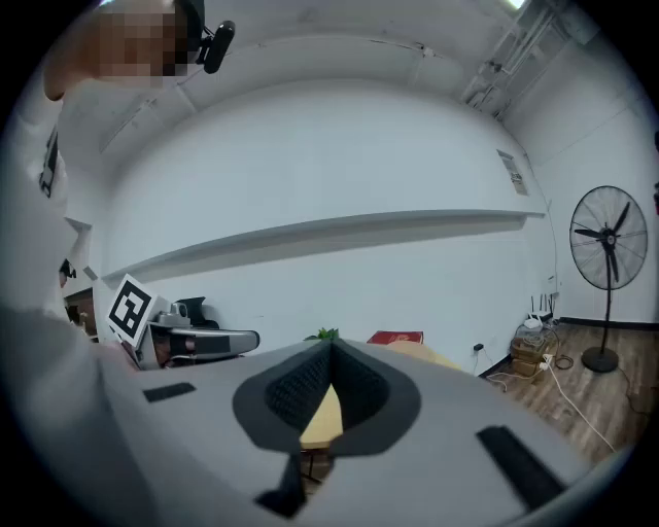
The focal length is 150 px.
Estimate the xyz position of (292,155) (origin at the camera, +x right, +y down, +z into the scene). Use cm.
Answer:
(-25.2, -68.1, 86.4)

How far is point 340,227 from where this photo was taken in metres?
1.003

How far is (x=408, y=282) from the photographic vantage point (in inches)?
38.89

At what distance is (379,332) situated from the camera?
901 millimetres

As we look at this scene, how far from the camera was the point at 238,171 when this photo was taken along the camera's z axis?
83.5cm

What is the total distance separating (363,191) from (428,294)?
82.2cm

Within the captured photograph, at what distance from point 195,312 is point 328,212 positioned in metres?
1.005

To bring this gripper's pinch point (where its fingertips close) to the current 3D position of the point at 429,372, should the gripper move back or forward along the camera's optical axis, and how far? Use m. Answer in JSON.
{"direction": "back", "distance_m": 0.049}

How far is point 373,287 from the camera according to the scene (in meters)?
0.974

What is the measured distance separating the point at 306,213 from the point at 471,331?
5.080 ft

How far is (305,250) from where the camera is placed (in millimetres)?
977

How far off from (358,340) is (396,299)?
0.366m

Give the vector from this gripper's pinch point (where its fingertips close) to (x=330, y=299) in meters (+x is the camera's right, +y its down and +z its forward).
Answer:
(-0.008, 0.174, 0.846)

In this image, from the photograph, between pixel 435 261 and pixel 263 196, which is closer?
pixel 263 196

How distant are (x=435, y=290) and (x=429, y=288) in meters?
0.049

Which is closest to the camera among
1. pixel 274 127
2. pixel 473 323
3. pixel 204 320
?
pixel 204 320

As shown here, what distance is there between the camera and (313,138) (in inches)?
34.90

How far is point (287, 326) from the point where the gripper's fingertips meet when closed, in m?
0.928

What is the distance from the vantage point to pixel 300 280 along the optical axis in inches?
37.65

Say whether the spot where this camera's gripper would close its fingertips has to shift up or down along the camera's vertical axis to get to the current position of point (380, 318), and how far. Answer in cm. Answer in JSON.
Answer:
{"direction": "down", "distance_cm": 31.0}

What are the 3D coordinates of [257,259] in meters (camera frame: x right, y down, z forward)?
(-0.485, -0.017, 0.956)

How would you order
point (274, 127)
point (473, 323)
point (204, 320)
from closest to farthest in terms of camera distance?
1. point (204, 320)
2. point (274, 127)
3. point (473, 323)

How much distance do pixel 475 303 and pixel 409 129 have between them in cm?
152.5

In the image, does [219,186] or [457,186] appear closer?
[219,186]

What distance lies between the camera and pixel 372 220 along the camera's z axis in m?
0.970

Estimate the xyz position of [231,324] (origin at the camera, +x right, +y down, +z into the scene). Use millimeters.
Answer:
(-682, 419, 900)
